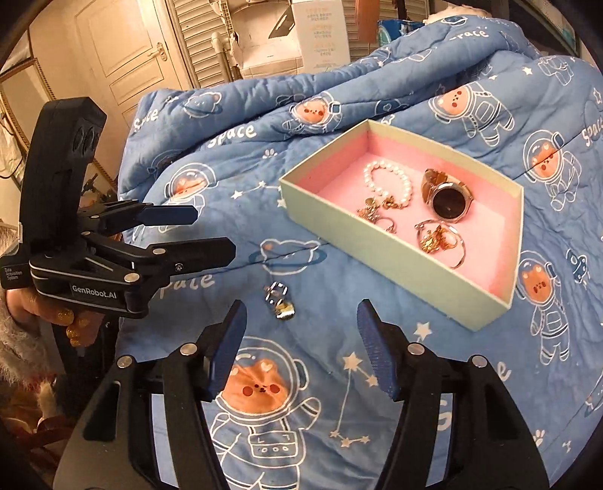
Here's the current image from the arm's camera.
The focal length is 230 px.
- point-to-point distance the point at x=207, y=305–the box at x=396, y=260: 150 mm
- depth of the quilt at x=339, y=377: 134 mm
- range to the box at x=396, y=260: 149 mm
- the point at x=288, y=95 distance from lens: 287 mm
